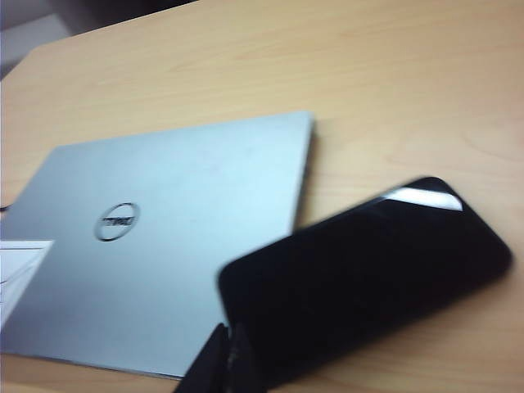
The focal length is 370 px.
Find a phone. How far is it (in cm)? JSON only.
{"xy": [368, 277], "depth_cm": 21.7}
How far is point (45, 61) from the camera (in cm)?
74.5
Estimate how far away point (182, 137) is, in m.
0.37
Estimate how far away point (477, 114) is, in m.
0.29
